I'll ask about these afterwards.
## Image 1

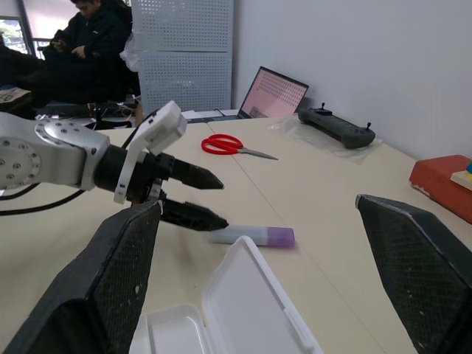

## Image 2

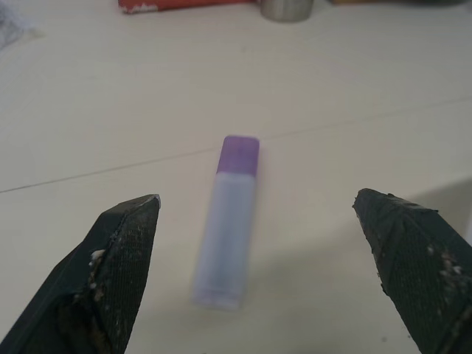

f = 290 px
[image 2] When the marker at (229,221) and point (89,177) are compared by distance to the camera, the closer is the marker at (229,221).
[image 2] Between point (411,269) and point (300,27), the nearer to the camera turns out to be point (411,269).
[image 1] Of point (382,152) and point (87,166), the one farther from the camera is point (382,152).
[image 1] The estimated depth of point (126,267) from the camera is 71 mm.
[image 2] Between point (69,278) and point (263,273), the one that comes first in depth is point (69,278).
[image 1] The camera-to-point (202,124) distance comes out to 761 mm.
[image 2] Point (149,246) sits 91 mm from the camera.
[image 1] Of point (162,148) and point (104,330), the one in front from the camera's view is point (104,330).
